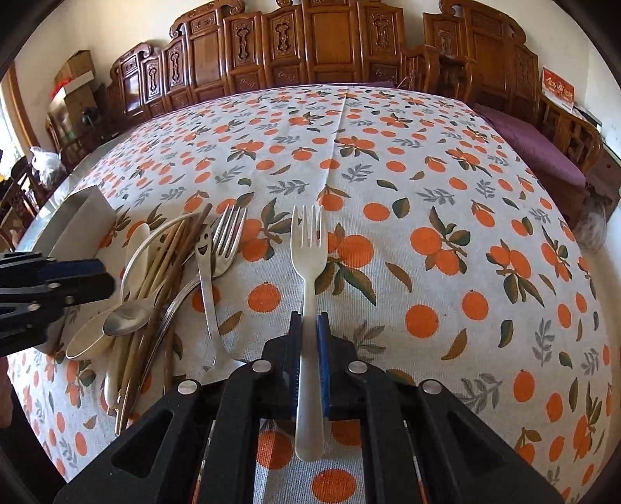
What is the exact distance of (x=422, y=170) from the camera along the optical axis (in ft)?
0.703

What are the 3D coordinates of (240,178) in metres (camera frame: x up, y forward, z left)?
(0.088, 0.233, 0.072)

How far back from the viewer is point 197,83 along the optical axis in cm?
100.0

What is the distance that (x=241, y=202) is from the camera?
0.206 metres

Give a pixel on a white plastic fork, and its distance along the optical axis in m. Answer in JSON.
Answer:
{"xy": [309, 310], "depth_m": 0.130}

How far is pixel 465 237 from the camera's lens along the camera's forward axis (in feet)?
0.519

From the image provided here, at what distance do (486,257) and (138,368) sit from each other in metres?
0.260

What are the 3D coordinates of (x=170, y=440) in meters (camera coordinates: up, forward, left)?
(-0.046, 0.041, 0.036)

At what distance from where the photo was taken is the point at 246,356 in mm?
124

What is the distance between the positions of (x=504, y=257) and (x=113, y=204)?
465 millimetres

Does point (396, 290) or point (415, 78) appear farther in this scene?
point (415, 78)

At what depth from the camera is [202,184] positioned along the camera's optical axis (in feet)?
0.781

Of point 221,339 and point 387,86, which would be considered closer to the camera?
point 221,339

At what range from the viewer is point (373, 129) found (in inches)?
11.07

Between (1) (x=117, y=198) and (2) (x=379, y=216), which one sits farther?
(1) (x=117, y=198)

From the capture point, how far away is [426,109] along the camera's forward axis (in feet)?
1.127

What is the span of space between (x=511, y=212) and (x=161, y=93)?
1797 mm

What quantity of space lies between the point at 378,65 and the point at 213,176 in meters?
1.096
